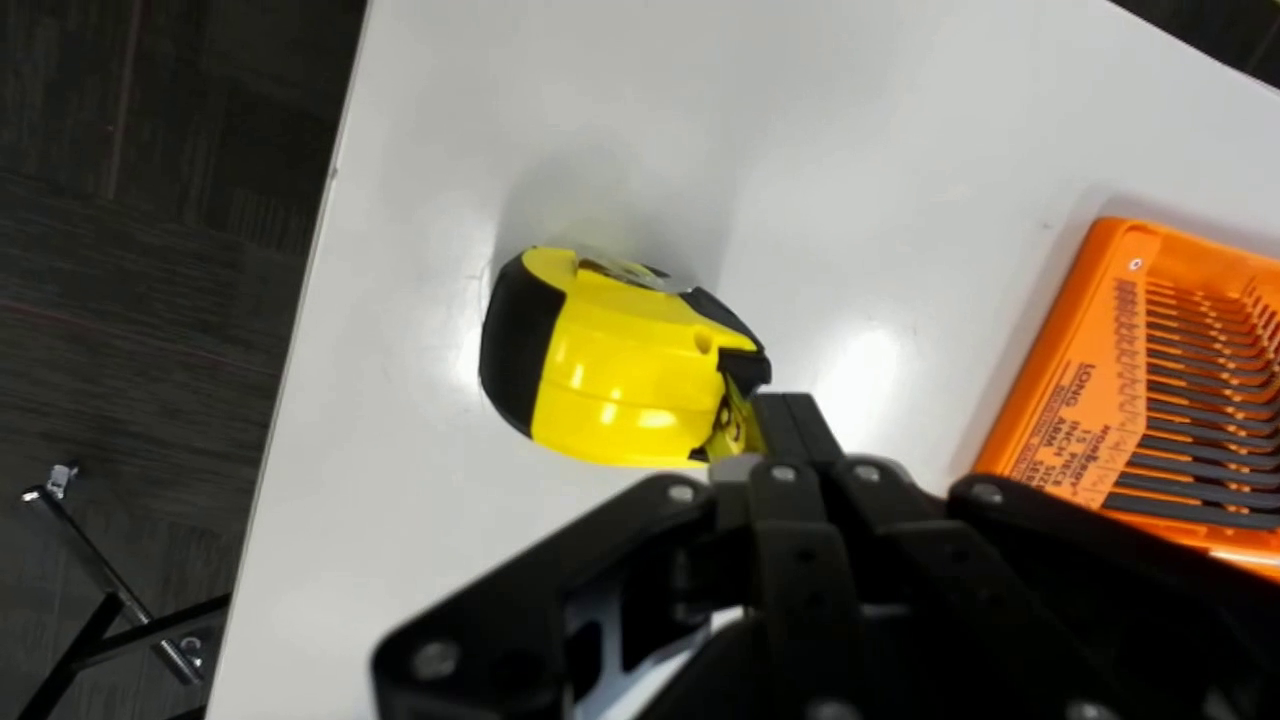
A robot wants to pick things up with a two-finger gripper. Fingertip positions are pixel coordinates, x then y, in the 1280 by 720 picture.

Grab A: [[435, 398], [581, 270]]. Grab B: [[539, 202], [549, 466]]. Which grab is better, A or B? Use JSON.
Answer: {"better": "B", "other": "finger_hits_object"}

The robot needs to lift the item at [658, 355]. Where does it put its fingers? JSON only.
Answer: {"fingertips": [[587, 465], [670, 234]]}

